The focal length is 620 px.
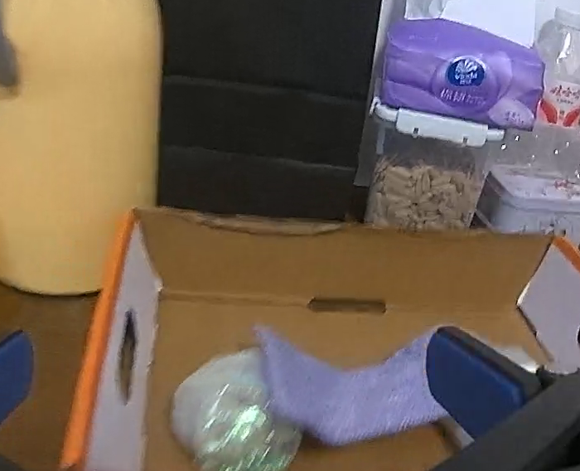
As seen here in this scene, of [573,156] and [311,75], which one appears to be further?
[573,156]

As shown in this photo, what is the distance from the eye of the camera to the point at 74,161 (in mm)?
381

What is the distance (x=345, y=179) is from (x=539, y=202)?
187 millimetres

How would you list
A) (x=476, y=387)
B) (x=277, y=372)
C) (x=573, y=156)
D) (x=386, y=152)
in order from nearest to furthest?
(x=476, y=387) → (x=277, y=372) → (x=386, y=152) → (x=573, y=156)

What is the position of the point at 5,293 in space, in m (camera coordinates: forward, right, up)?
(0.414, -0.205, -0.045)

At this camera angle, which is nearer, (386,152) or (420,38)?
(420,38)

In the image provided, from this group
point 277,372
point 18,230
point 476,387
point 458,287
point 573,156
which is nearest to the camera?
point 476,387

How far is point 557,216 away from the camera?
55.5 centimetres

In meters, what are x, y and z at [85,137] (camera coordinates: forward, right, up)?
(0.377, -0.130, 0.062)

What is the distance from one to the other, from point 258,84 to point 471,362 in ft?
1.38

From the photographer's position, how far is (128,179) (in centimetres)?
41.4

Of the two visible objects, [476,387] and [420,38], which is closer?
[476,387]

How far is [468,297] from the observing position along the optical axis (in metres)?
0.48

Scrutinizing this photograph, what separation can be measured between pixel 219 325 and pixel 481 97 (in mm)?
278

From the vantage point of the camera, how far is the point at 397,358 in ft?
1.24

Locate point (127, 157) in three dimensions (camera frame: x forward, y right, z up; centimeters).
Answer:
(40.7, -11.0, 5.2)

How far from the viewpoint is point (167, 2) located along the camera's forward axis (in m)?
0.48

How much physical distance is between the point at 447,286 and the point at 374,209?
4.59 inches

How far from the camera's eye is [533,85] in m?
0.47

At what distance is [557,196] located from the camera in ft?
1.82

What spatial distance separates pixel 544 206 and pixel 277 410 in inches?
14.68

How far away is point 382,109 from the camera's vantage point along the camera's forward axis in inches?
20.03

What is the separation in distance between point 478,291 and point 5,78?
376 millimetres
